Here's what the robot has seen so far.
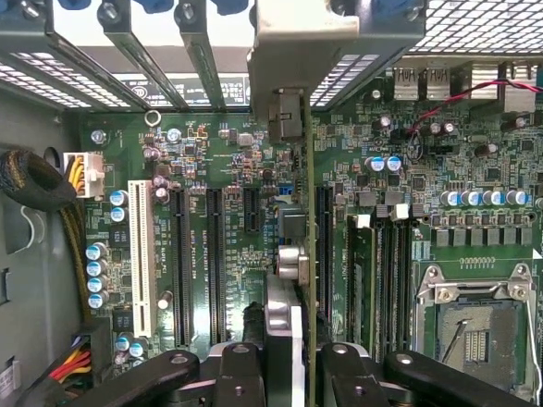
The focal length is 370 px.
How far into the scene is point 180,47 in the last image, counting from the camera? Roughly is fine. 11 centimeters
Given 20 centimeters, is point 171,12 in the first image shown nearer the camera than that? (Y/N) Y
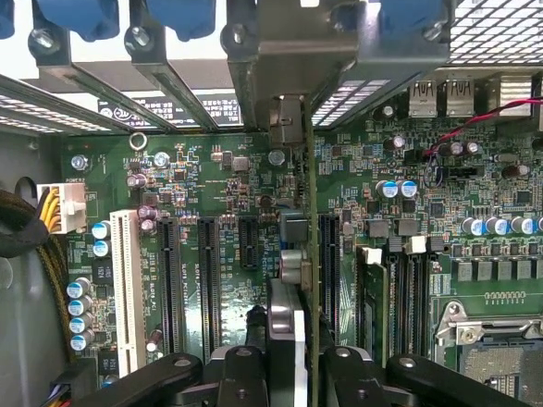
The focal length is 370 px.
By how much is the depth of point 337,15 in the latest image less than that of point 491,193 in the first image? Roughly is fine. 14 centimeters
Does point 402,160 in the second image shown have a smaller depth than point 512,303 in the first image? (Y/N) Y
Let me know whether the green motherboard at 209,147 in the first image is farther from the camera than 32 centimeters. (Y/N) N
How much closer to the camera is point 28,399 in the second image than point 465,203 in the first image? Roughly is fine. 5 centimeters
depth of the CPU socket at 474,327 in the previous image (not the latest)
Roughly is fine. 22 centimeters
